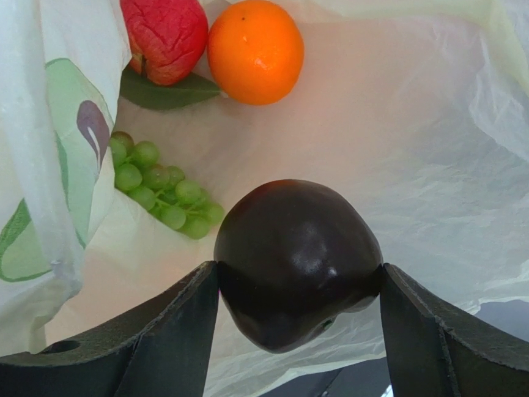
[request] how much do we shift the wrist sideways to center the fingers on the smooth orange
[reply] 3.5 centimeters to the left
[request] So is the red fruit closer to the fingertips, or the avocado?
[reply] the avocado
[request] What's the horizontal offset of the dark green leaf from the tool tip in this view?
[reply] 10.8 centimeters to the left
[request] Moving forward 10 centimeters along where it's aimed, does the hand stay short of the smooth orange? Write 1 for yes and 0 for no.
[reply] 1
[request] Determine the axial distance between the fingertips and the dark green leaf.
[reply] 19.9 centimeters
